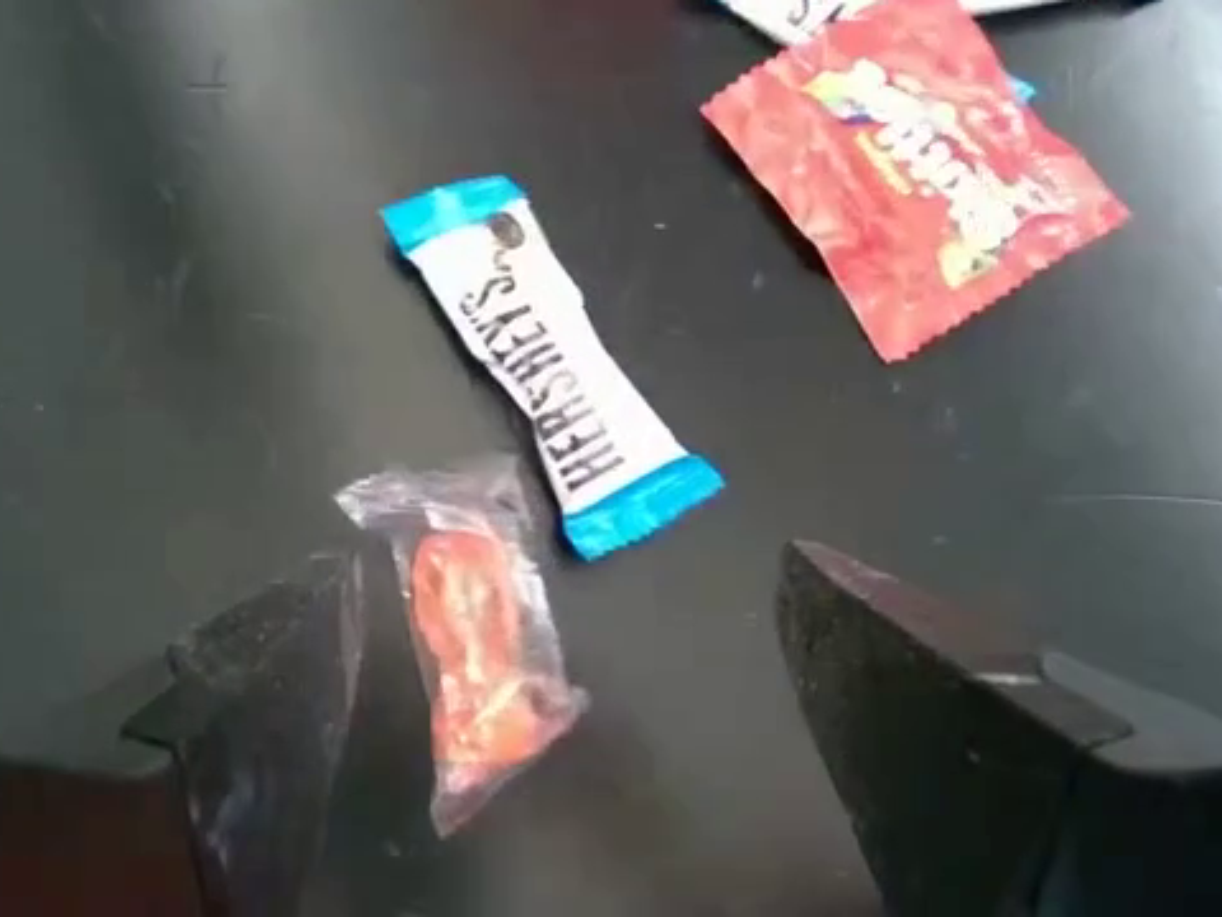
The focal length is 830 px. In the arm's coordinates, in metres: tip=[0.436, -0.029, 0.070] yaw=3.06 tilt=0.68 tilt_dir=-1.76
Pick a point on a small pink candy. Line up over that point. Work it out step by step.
Small pink candy: pixel (479, 635)
Going straight down, the gripper lands at: (513, 641)
Gap right in the image: about -0.007 m
Gap up in the image: about 0.001 m
Image right, in the arm's axes = (cos(yaw), sin(yaw)) = (cos(3.06), sin(3.06)) = (-0.997, 0.082)
Image up, in the arm's axes = (-sin(yaw), cos(yaw)) = (-0.082, -0.997)
Move = gap right * image right + gap up * image up = -0.007 * (-0.997, 0.082) + 0.001 * (-0.082, -0.997) = (0.007, -0.002) m
Target = tip + move = (0.436, -0.029) + (0.007, -0.002) = (0.443, -0.031) m
Distance to move = sqrt(0.007^2 + (-0.002)^2) = 0.007 m
Lined up before the move (within 0.02 m)? 0.007 < 0.02, so yes
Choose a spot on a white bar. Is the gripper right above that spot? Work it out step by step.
White bar: pixel (553, 370)
Going straight down, the gripper lands at: (513, 641)
Gap right in the image: about 0.008 m
Gap up in the image: about 0.058 m
Image right, in the arm's axes = (cos(yaw), sin(yaw)) = (cos(3.06), sin(3.06)) = (-0.997, 0.082)
Image up, in the arm's axes = (-sin(yaw), cos(yaw)) = (-0.082, -0.997)
Move = gap right * image right + gap up * image up = 0.008 * (-0.997, 0.082) + 0.058 * (-0.082, -0.997) = (-0.013, -0.057) m
Target = tip + move = (0.436, -0.029) + (-0.013, -0.057) = (0.423, -0.086) m
Distance to move = sqrt((-0.013)^2 + (-0.057)^2) = 0.058 m
Lined up (within 0.02 m)? 0.058 >= 0.02, so no
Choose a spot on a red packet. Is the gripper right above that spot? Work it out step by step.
Red packet: pixel (920, 156)
Going straight down, the gripper lands at: (513, 641)
Gap right in the image: about 0.104 m
Gap up in the image: about 0.121 m
Image right, in the arm's axes = (cos(yaw), sin(yaw)) = (cos(3.06), sin(3.06)) = (-0.997, 0.082)
Image up, in the arm's axes = (-sin(yaw), cos(yaw)) = (-0.082, -0.997)
Move = gap right * image right + gap up * image up = 0.104 * (-0.997, 0.082) + 0.121 * (-0.082, -0.997) = (-0.114, -0.112) m
Target = tip + move = (0.436, -0.029) + (-0.114, -0.112) = (0.322, -0.141) m
Distance to move = sqrt((-0.114)^2 + (-0.112)^2) = 0.160 m
Lined up (within 0.02 m)? 0.160 >= 0.02, so no
